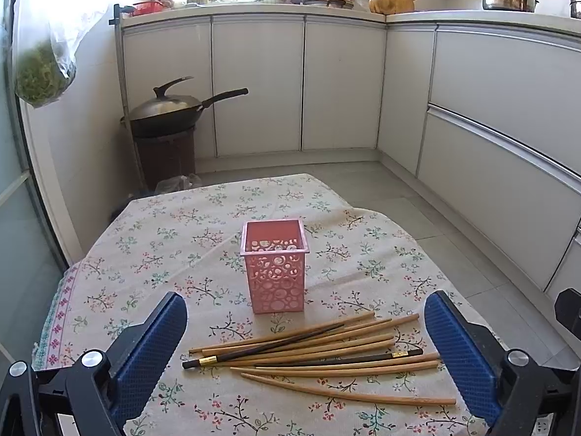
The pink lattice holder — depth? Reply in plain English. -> I'd estimate 342 millimetres.
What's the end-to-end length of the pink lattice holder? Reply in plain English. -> I make the pink lattice holder about 120 millimetres.
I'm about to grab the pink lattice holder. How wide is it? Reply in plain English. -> 68 millimetres, roughly.
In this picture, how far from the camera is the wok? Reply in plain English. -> Depth: 912 millimetres.
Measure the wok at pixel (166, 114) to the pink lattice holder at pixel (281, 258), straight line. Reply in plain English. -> I get 821 millimetres.
